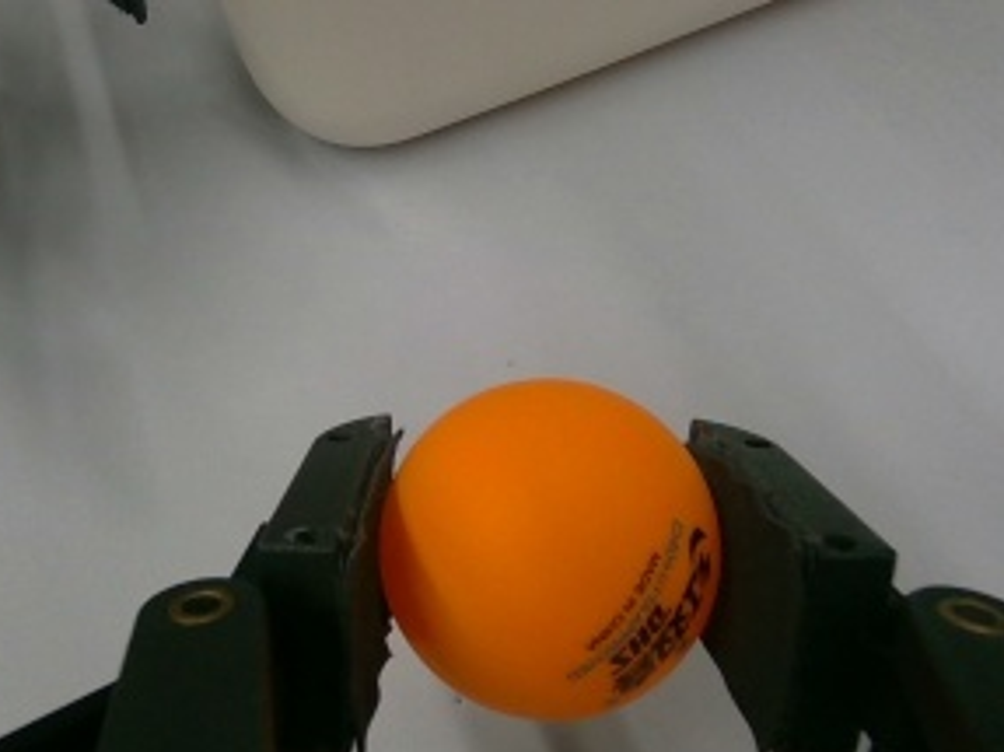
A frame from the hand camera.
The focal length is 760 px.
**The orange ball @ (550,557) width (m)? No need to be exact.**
0.03 meters

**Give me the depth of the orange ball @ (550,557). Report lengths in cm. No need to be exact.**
6 centimeters

